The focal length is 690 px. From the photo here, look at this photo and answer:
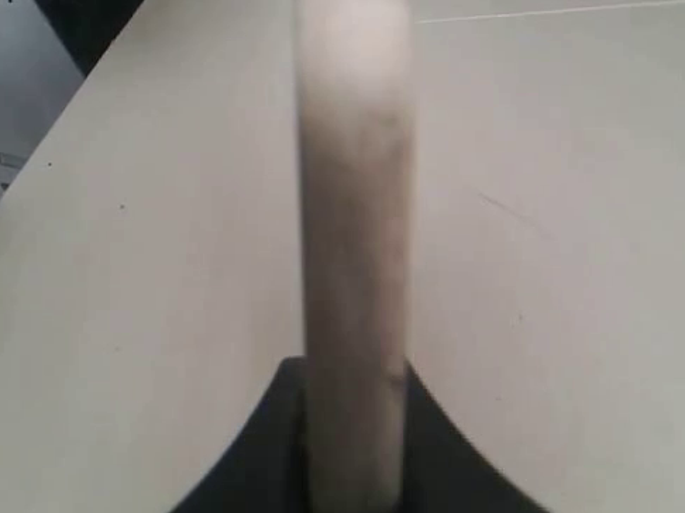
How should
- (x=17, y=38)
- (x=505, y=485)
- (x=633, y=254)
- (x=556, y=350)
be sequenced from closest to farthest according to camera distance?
(x=505, y=485) < (x=556, y=350) < (x=633, y=254) < (x=17, y=38)

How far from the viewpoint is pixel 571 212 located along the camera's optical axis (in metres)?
0.44

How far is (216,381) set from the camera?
0.34 meters

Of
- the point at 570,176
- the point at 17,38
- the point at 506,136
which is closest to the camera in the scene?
the point at 570,176

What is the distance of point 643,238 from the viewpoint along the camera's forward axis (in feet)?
1.35

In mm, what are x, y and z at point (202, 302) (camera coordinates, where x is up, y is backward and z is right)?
(-26, -392, -79)

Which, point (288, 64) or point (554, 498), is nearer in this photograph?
point (554, 498)

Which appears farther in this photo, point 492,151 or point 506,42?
point 506,42

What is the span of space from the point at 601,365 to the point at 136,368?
0.23m

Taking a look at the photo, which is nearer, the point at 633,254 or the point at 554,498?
the point at 554,498

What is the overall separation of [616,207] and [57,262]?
350mm

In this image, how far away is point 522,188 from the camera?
1.525 ft

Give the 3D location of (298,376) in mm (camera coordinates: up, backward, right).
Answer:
(-19, -114, -7)

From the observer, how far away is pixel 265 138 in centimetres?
54.9

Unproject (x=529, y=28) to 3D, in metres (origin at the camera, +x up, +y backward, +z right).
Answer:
(0.232, -0.702, 0.190)

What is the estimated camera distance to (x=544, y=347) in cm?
34.8

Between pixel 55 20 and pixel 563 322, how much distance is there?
1.17m

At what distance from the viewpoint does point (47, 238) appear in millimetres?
454

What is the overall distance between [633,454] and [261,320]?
188 millimetres

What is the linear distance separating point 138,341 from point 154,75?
0.38 m

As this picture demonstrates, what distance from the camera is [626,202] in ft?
1.46

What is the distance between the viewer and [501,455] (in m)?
0.30

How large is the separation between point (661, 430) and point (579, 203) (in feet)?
0.58
